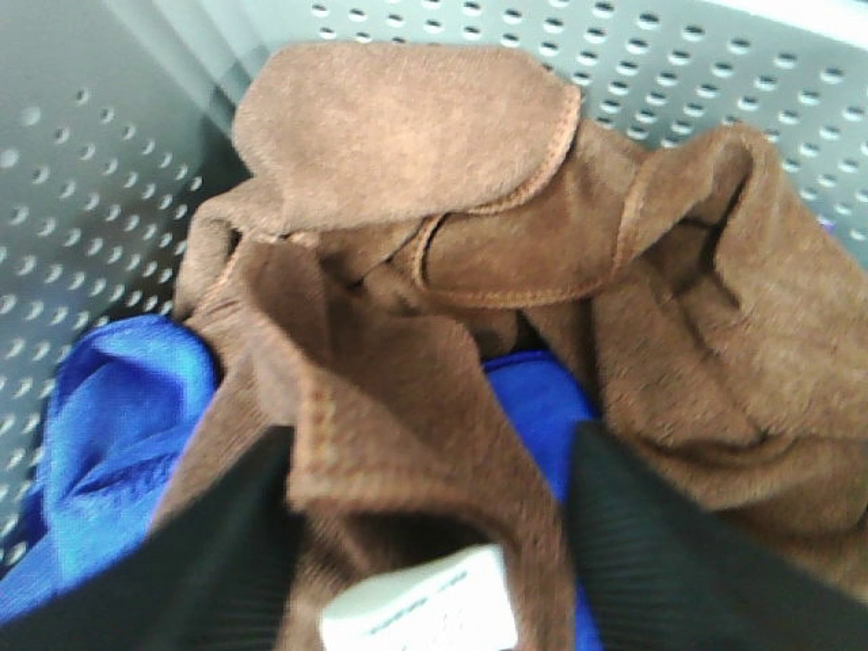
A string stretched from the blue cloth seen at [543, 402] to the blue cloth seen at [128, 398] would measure twelve centimetres.
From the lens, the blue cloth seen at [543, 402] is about twenty centimetres away.
